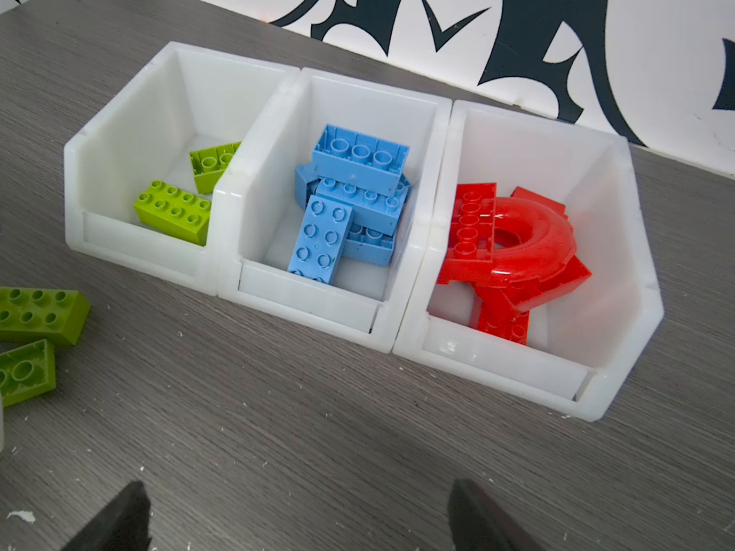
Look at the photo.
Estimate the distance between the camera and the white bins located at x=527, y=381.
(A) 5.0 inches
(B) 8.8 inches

(B)

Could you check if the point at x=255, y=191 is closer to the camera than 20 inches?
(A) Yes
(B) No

(A)

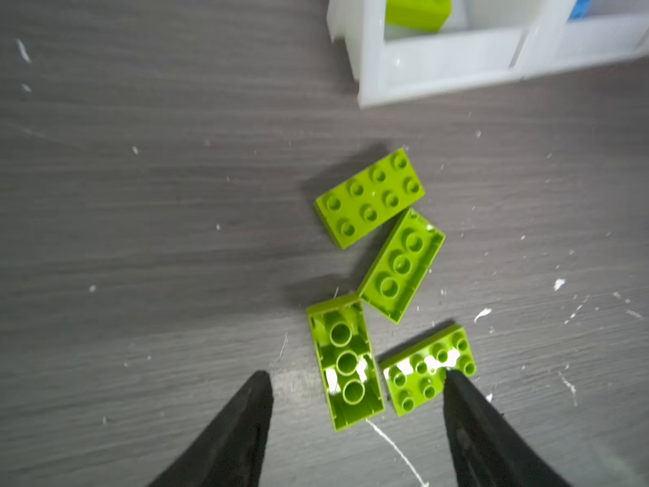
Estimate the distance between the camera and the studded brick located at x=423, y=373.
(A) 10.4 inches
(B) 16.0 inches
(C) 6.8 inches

(C)

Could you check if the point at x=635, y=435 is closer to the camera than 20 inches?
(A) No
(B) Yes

(B)

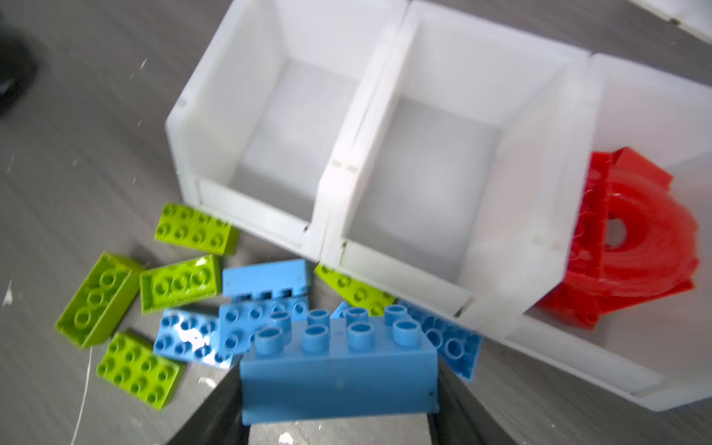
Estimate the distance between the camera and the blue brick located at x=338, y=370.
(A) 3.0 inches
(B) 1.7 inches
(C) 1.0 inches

(A)

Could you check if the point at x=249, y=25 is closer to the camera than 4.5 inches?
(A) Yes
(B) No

(B)

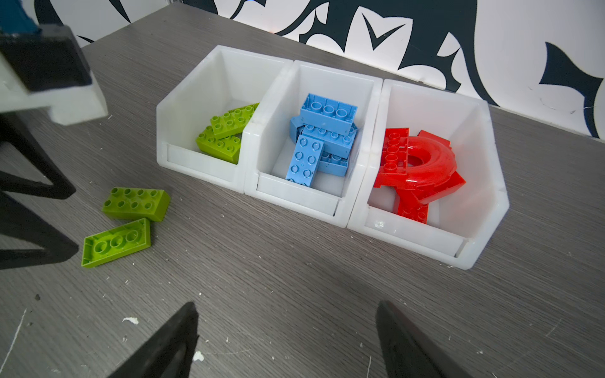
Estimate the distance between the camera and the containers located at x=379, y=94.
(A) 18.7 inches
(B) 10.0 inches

(B)

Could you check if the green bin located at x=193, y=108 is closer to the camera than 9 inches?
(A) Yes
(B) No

(B)

